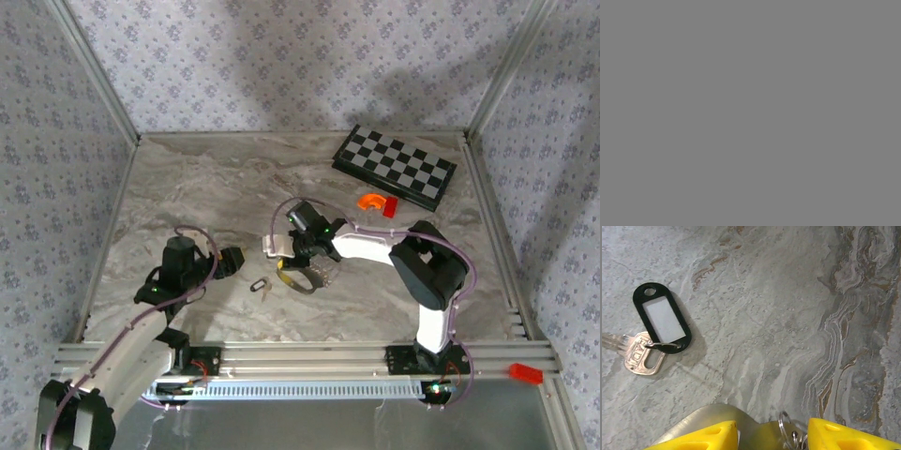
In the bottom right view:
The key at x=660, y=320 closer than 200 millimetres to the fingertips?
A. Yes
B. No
A
